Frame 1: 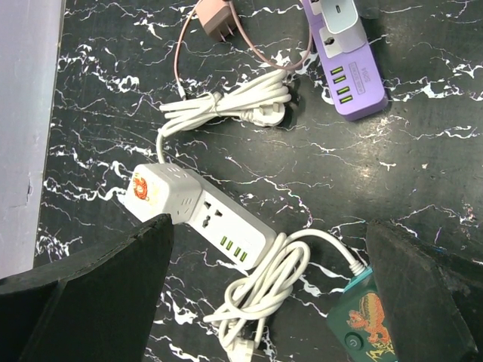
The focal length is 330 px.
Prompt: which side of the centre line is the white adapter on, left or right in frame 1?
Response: left

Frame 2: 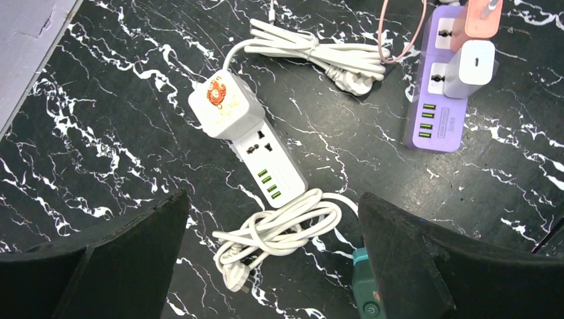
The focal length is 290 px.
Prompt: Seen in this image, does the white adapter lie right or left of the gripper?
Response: right

